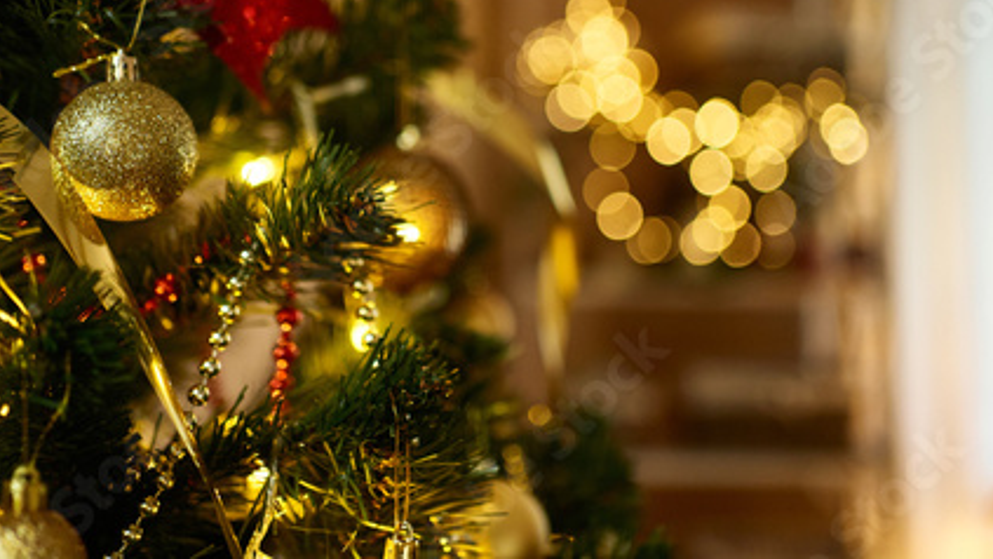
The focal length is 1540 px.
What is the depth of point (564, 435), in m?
0.885
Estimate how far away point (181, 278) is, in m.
0.692
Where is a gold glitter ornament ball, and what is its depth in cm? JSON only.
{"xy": [125, 149], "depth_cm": 61.7}
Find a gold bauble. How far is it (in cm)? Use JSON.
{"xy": [17, 527], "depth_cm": 55.4}
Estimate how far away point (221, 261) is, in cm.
67.6
